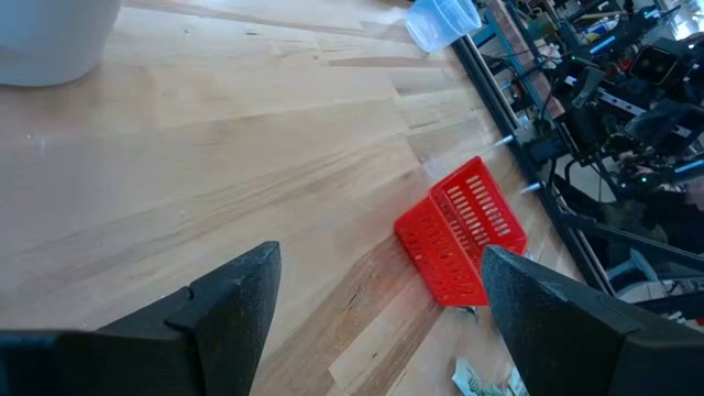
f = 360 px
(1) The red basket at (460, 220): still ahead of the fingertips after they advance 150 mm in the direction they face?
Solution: yes
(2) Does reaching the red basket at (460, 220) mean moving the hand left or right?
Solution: Confirmed: right.
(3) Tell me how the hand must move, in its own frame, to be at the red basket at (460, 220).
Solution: Move the gripper 113 mm to the right, 109 mm down and 291 mm forward.
